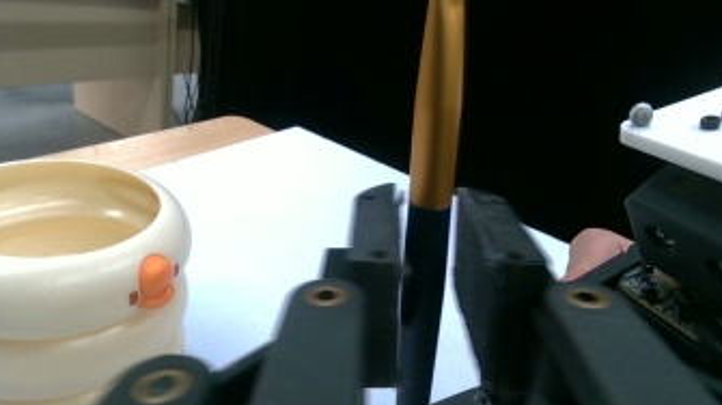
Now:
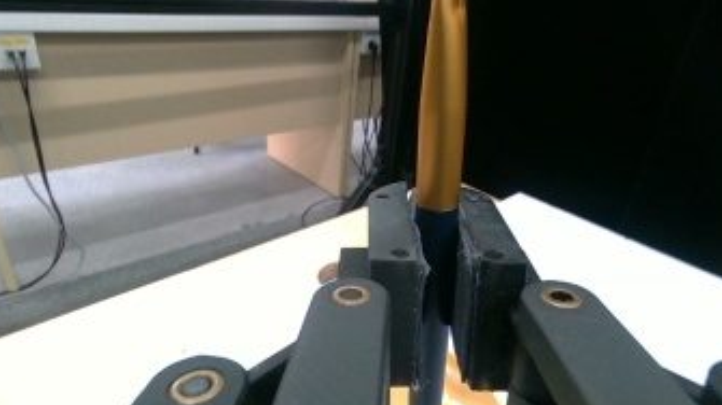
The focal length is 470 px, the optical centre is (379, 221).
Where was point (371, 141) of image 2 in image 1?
[194, 96]
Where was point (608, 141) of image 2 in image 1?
[405, 100]
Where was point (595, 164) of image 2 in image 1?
[396, 122]
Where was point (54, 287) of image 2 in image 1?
out of view
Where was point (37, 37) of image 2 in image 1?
out of view
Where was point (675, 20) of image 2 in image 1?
out of view
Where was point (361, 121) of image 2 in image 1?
[182, 76]
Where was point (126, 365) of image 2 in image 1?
out of view
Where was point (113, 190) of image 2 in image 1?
out of view
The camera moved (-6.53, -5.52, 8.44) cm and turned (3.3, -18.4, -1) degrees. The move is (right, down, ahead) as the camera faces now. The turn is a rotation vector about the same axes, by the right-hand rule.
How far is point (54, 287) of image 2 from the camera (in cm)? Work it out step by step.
In image 1: out of view, so can't triangulate
Depth by eye ~ 134.2 cm
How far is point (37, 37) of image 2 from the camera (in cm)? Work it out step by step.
In image 1: out of view, so can't triangulate
Depth by eye ~ 110.0 cm
